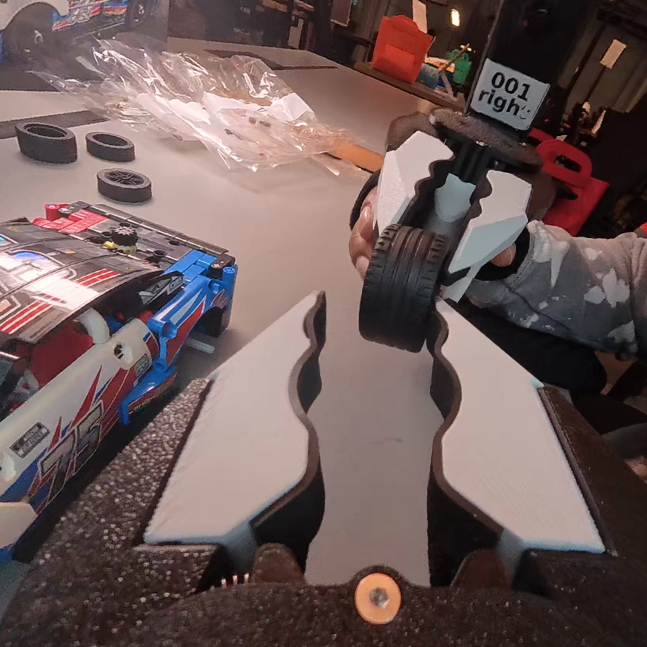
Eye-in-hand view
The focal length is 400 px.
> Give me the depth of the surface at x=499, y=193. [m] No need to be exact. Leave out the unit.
0.18
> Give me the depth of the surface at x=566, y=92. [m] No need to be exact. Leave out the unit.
3.30
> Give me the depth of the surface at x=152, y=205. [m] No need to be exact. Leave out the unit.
0.41
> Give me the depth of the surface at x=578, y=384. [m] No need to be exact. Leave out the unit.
0.33
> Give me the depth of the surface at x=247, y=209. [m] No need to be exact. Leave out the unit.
0.46
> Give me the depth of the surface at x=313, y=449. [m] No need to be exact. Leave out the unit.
0.08
